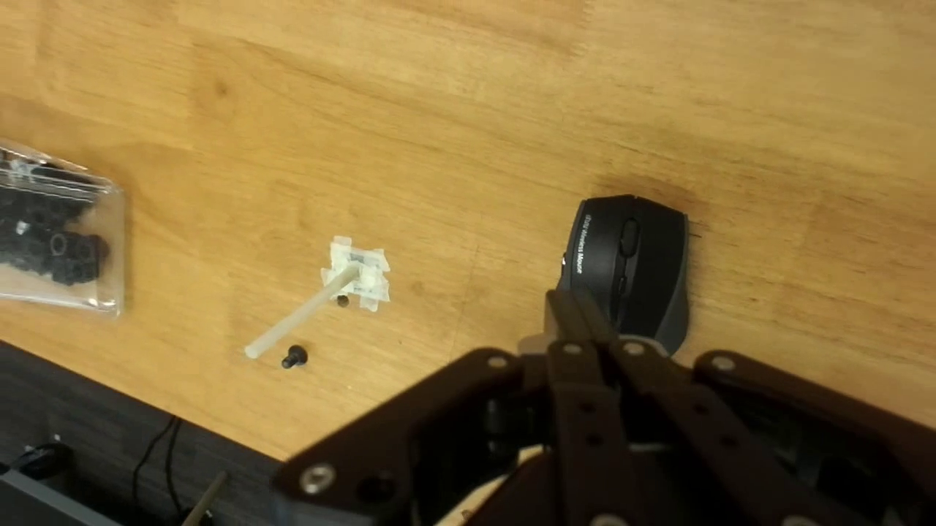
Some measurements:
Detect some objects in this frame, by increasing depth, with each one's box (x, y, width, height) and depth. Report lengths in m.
1. black wireless mouse: [557, 195, 132, 160]; 0.262 m
2. white wooden stick: [244, 264, 116, 95]; 0.265 m
3. black screw: [282, 345, 26, 24]; 0.380 m
4. clear plastic container: [0, 140, 125, 176]; 0.405 m

